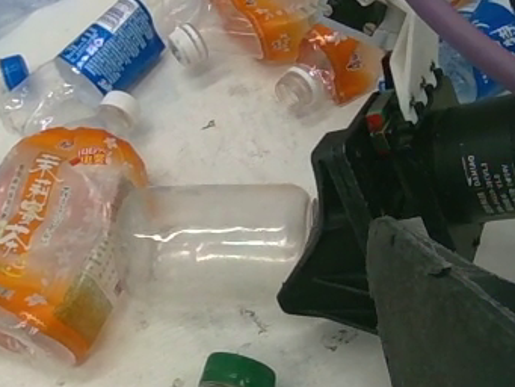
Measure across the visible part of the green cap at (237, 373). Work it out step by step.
True span: about 3.9 cm
Edges: (205, 365), (275, 383)
Span in pixels = sqrt((275 - 205)^2 + (383 - 365)^2) = 72 px
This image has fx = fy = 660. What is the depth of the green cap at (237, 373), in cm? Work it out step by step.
Distance = focal length * true span / span in pixels = 660 * 3.9 / 72 = 35.8 cm
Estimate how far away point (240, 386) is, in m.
0.340
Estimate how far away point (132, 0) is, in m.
0.516
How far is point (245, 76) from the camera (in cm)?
52.5
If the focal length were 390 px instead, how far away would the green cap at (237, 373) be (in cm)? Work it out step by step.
Distance = focal length * true span / span in pixels = 390 * 3.9 / 72 = 21.1 cm
